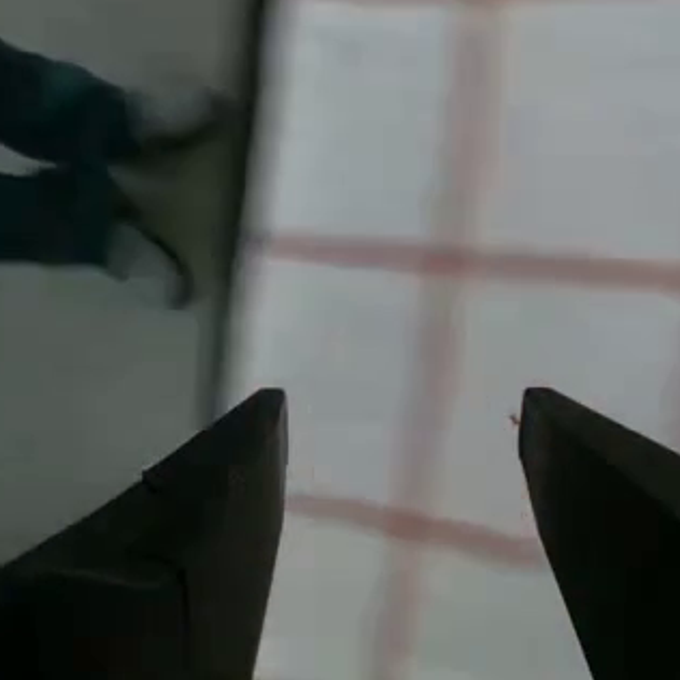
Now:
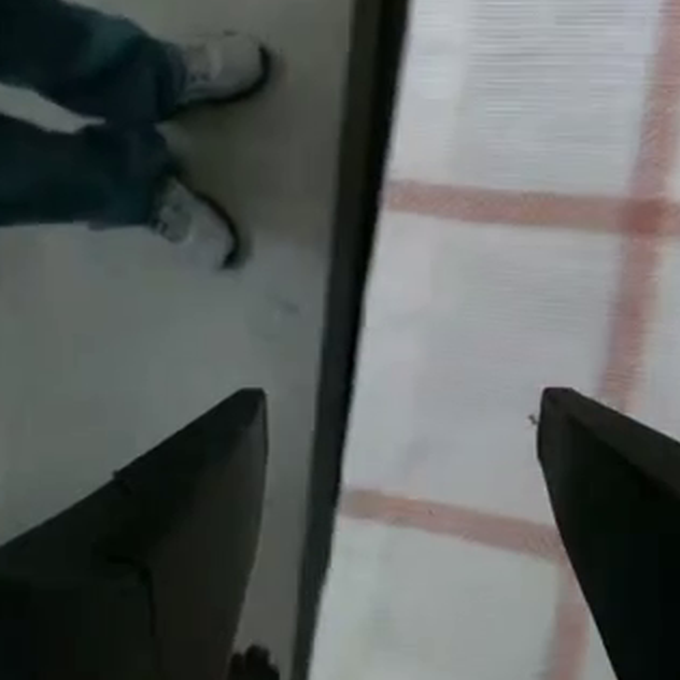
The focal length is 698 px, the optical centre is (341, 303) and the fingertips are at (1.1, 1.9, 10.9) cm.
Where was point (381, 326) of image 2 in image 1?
[265, 348]
